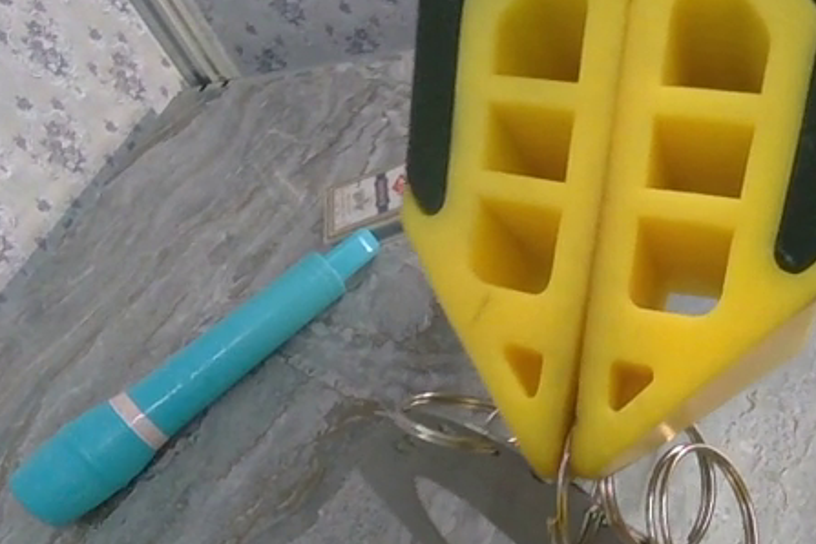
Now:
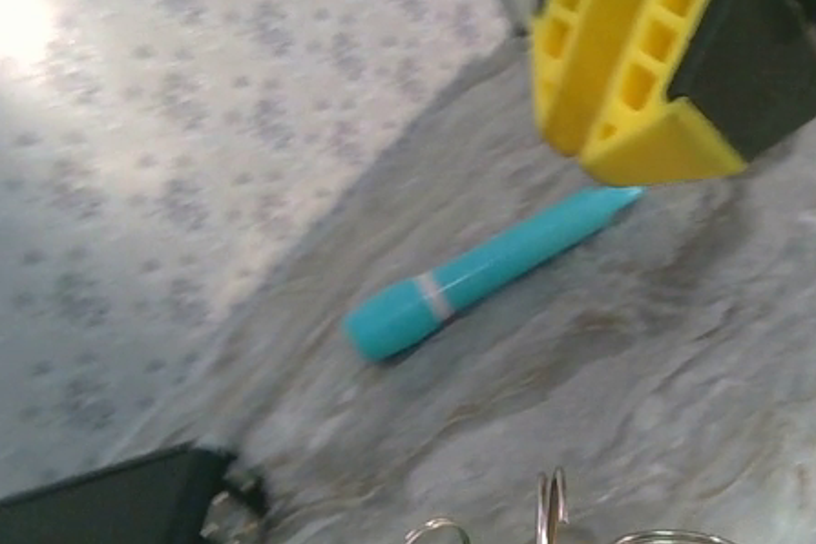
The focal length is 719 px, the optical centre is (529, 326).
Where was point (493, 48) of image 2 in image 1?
[168, 101]
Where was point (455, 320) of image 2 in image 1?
[173, 445]
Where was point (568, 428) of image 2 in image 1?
out of view
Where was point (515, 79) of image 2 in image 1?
[202, 134]
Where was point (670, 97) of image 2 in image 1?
moved
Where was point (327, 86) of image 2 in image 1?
out of view
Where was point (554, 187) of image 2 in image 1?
[271, 255]
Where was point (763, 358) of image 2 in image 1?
hidden
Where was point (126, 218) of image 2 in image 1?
out of view
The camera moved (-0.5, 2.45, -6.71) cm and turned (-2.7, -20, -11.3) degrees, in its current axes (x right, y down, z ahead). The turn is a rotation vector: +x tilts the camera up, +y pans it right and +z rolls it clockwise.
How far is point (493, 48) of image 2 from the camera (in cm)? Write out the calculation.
In image 1: (168, 101)
Lens distortion: small
Without the rotation = (168, 101) rotated by (2.7, 20, 11.3) degrees = (489, 48)
Disparity in x = 489 - 493 = -4 px, too small to triangulate
Depth by eye ≈ 88.7 cm
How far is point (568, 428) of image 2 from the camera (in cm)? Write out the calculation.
In image 1: out of view, so can't triangulate
Depth by eye ≈ 41.2 cm
